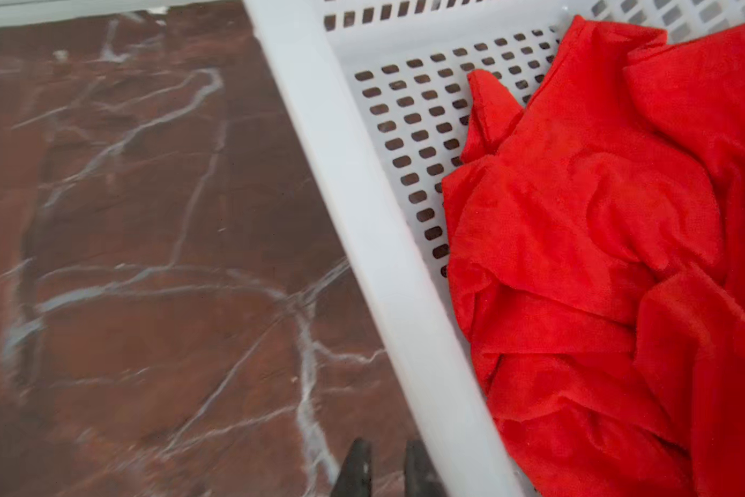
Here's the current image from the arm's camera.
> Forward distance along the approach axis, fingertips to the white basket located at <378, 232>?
About 0.5 inches.
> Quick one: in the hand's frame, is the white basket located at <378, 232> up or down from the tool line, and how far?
Up 2.1 inches.
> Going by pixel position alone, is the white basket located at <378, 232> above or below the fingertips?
Above.
